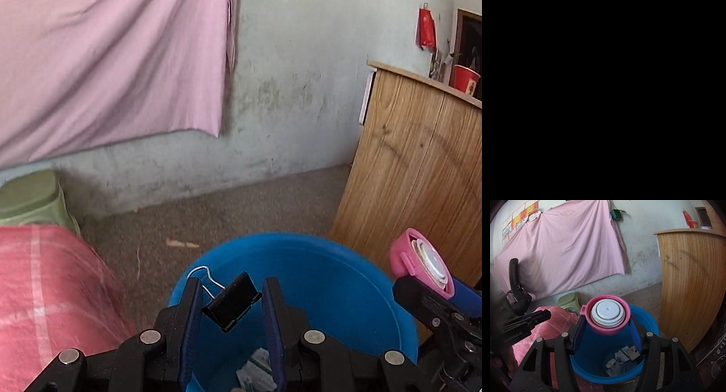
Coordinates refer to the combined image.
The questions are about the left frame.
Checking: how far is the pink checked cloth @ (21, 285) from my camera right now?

17.1 centimeters

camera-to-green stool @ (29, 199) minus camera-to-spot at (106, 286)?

32.0 centimeters

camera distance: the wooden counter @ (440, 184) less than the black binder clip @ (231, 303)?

no

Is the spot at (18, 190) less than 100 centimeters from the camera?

yes

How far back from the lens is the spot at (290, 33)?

113.2 centimeters

